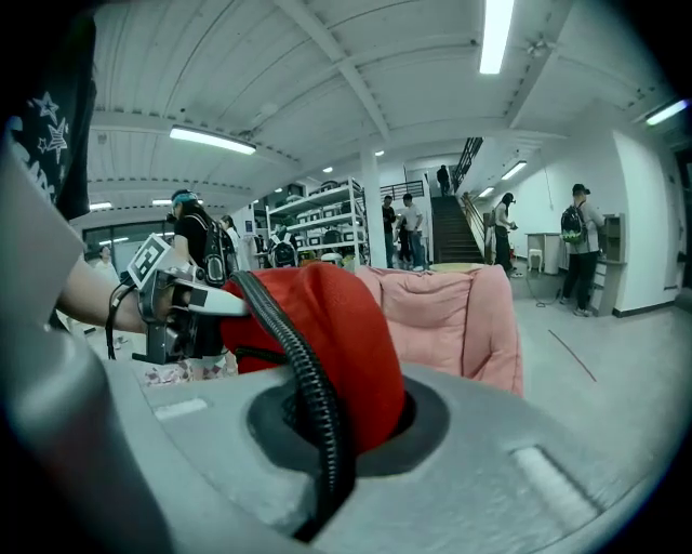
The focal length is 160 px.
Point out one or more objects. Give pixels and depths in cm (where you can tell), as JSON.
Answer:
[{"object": "black ribbed cord", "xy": [307, 400]}, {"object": "pink chair", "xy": [455, 319], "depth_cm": 55.0}]

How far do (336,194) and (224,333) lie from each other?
2697 mm

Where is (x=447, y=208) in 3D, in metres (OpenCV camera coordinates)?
(3.116, -2.104, 4.625)

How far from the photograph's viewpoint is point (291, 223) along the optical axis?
10.045ft

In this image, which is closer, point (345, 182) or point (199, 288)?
point (199, 288)

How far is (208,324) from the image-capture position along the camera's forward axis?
164 millimetres

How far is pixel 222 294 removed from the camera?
0.154 metres

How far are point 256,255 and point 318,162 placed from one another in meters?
3.855

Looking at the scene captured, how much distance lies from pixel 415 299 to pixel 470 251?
4.427 meters

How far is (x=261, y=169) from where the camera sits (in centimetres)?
307.1

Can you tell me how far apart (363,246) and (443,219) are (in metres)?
3.372

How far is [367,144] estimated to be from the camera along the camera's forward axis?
2.453 meters

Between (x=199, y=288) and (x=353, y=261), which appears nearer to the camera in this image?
(x=199, y=288)

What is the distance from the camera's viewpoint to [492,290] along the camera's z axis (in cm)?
46.2

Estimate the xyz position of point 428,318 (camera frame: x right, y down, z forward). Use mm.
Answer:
(310, 178, 599)

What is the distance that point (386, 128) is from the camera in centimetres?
204.3

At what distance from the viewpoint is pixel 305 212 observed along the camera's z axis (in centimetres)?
301.5

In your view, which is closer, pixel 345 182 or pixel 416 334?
pixel 416 334
